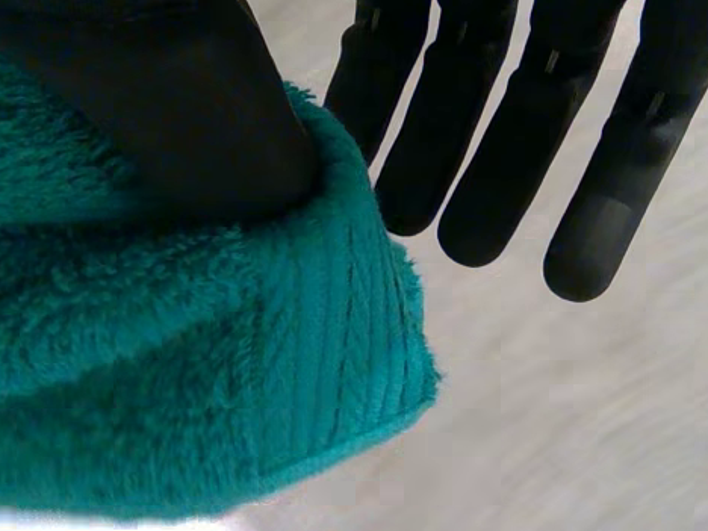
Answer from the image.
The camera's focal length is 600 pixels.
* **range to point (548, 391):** 54.3cm
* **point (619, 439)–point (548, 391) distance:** 8.0cm
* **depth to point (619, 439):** 53.4cm
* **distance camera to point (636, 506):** 53.0cm
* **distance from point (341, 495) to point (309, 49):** 42.6cm
